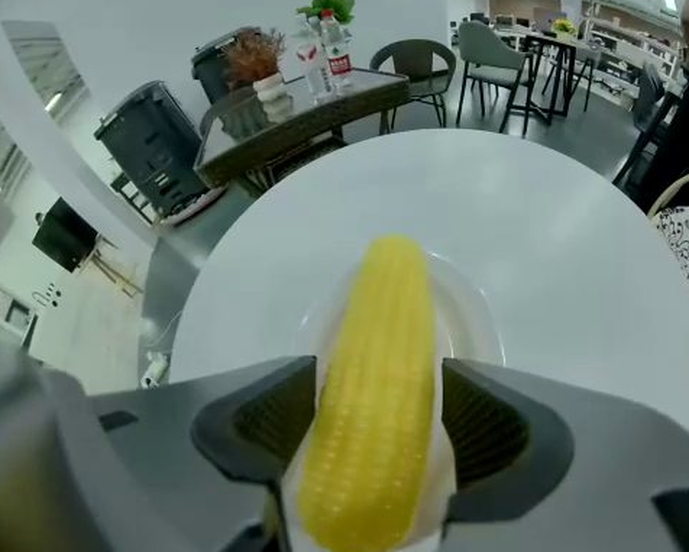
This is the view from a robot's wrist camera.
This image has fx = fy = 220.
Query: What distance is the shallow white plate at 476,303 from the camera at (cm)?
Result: about 13.4 cm
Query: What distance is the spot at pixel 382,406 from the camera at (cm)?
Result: about 7.9 cm
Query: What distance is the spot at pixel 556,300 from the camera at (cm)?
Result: about 11.4 cm
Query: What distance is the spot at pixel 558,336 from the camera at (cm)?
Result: about 10.4 cm
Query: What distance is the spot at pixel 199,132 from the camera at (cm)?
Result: about 151.6 cm
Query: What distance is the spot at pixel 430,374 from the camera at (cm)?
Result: about 8.8 cm
